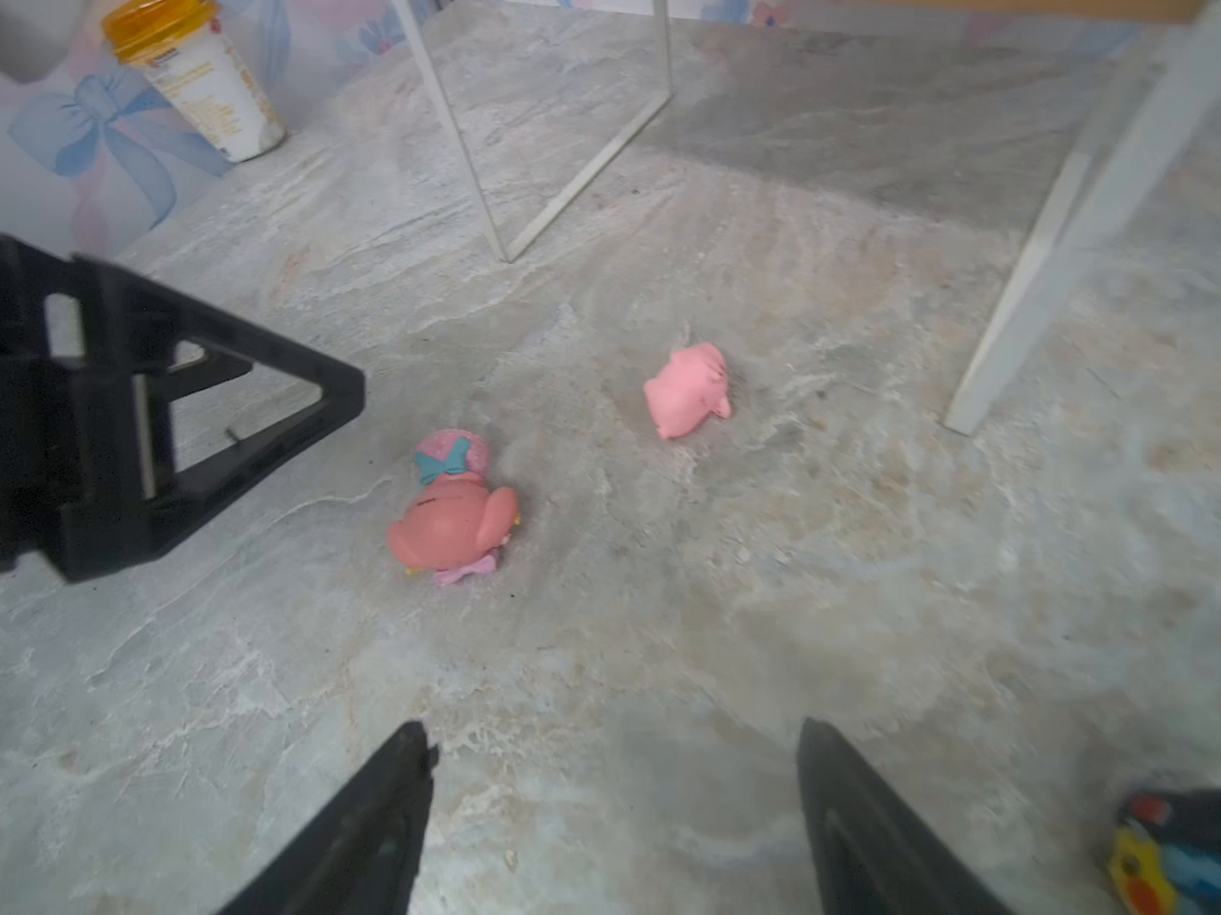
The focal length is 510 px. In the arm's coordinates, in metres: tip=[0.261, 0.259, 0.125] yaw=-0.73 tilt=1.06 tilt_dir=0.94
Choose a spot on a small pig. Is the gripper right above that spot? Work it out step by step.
Small pig: at (687, 389)
Going straight down, the gripper lands at: (676, 788)
Gap right in the image: about 0.015 m
Gap up in the image: about 0.148 m
Image right, in the arm's axes = (cos(yaw), sin(yaw)) = (cos(-0.73), sin(-0.73)) = (0.745, -0.667)
Image up, in the arm's axes = (-sin(yaw), cos(yaw)) = (0.667, 0.745)
Move = gap right * image right + gap up * image up = 0.015 * (0.745, -0.667) + 0.148 * (0.667, 0.745) = (0.110, 0.100) m
New position = tip + move = (0.261, 0.259) + (0.110, 0.100) = (0.371, 0.359) m
Distance to move = sqrt(0.110^2 + 0.100^2) = 0.149 m
Lined up (within 0.02 m)? 0.149 >= 0.02, so no
